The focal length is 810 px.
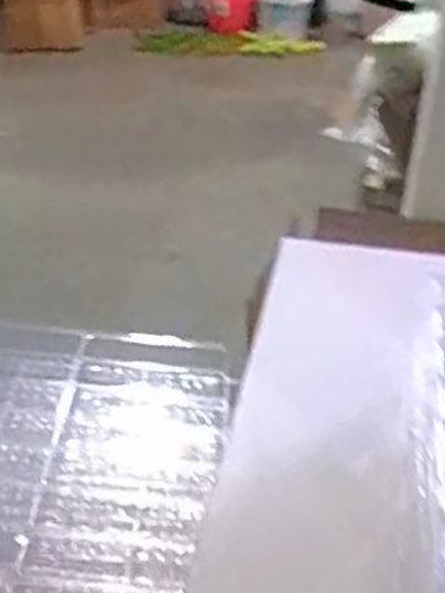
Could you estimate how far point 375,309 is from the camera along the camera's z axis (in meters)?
0.908

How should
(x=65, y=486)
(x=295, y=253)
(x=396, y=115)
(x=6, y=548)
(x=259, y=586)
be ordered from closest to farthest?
1. (x=259, y=586)
2. (x=6, y=548)
3. (x=65, y=486)
4. (x=295, y=253)
5. (x=396, y=115)

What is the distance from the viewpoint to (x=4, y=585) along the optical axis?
636 millimetres

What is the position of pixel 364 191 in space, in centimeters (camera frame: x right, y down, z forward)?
(48.8, -35.9, 290.5)

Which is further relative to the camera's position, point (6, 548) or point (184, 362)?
point (184, 362)

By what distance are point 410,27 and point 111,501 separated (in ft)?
6.542

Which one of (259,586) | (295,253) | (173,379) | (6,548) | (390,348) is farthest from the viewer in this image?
(295,253)

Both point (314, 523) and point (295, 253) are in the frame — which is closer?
point (314, 523)

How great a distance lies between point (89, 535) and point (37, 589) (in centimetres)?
8.5

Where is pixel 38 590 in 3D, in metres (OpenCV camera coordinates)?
(-0.149, 0.239, 0.633)

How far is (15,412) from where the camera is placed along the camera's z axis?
847 millimetres

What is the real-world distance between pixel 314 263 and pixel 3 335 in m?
0.385

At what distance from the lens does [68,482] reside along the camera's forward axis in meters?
0.762

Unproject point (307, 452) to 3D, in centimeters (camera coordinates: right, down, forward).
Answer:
(7.0, 12.9, 66.7)

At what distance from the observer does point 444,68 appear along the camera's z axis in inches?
85.93

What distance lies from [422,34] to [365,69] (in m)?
0.187

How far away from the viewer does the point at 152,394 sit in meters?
0.916

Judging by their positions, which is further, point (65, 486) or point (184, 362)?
point (184, 362)

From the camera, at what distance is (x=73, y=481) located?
0.765 m

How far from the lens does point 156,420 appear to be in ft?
2.920

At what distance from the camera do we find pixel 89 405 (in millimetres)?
881

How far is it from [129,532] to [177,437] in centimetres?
15.5

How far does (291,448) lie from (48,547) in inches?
8.96
